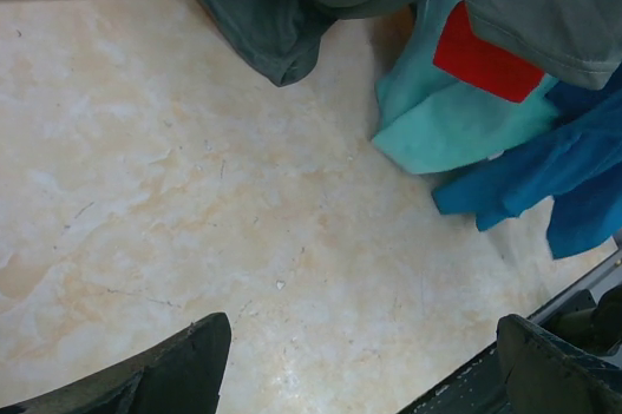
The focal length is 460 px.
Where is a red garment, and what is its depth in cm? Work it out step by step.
Position in the image: (471, 59)
Endpoints: (444, 28), (523, 99)
Apparent span = √((523 − 444)² + (99 − 28)²) = 106 px
True span ≈ 9.0 cm
Depth = focal length × true span ÷ apparent span = 460 × 9.0 ÷ 106 = 39.1 cm
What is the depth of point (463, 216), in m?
0.59
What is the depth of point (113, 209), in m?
0.37
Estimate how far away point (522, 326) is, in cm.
13.2
